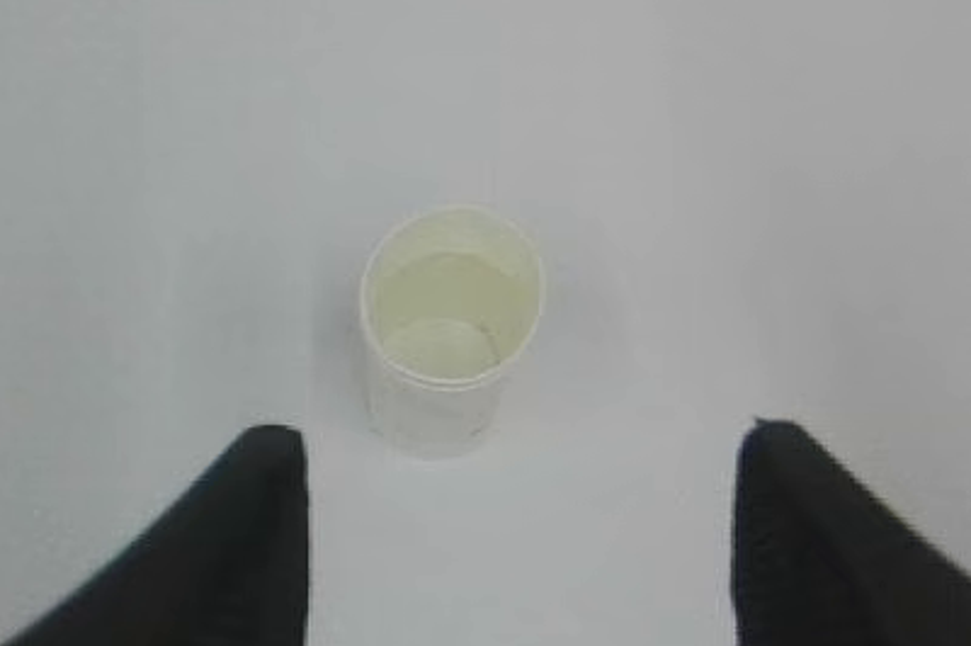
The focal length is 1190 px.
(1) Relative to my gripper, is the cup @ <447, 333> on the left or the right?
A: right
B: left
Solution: B
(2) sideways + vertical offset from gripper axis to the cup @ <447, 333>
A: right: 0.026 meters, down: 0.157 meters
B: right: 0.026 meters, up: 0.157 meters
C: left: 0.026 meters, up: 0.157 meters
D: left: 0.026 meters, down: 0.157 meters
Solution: D
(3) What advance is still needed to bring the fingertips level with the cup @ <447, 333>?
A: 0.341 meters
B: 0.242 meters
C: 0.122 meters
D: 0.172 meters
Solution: A
